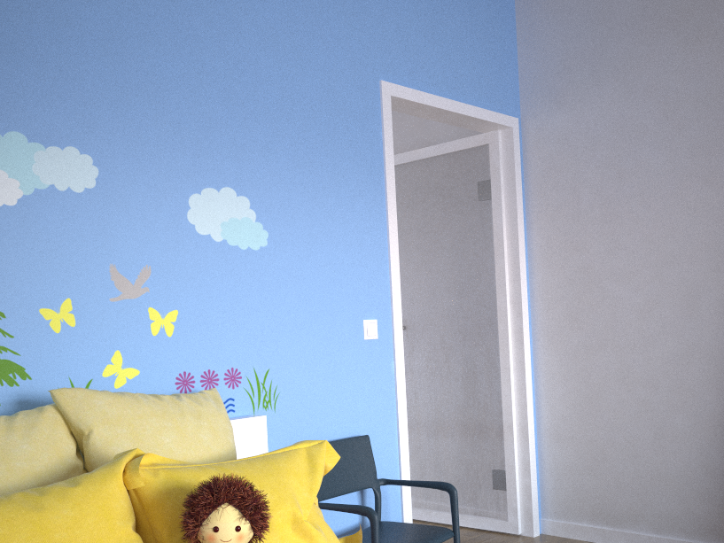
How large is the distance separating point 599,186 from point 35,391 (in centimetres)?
274

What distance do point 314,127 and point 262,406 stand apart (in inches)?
43.0

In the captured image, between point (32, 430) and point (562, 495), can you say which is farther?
point (562, 495)

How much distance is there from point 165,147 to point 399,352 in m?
1.31

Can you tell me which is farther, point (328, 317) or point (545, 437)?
point (545, 437)

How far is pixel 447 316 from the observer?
14.0 feet

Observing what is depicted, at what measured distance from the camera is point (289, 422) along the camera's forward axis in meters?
2.84

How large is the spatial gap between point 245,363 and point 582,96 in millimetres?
2218

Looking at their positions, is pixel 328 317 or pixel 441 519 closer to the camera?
pixel 328 317

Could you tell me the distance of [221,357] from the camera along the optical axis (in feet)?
8.69

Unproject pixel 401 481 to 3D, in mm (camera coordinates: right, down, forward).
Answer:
(155, 810, 2984)

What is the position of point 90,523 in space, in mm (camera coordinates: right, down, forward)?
(-563, 523, 1575)

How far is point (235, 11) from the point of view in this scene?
112 inches

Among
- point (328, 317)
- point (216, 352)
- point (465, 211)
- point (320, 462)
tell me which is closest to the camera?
point (320, 462)

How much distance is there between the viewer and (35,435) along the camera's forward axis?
189cm

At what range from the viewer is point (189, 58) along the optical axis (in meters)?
2.68

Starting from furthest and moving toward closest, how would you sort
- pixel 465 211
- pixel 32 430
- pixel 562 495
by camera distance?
pixel 465 211 > pixel 562 495 > pixel 32 430

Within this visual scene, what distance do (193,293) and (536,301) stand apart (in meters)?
2.05

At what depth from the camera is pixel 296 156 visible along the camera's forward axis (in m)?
2.99

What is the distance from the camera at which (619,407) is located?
3.71 meters

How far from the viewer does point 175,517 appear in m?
1.75

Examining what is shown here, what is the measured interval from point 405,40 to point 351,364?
57.2 inches

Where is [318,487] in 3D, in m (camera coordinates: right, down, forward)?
(-0.11, 0.57, 2.02)
